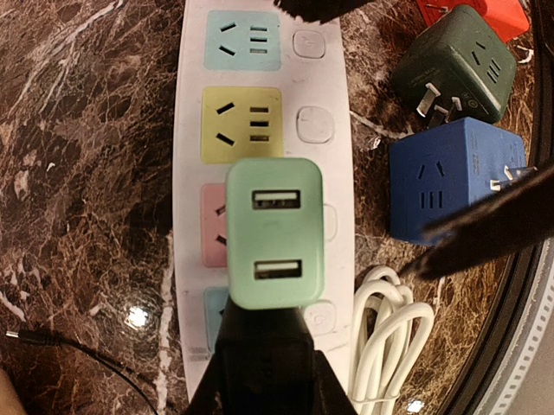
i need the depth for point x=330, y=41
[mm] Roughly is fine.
126 mm
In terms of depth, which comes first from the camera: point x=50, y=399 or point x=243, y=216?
Point x=243, y=216
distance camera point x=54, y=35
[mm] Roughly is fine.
128 mm
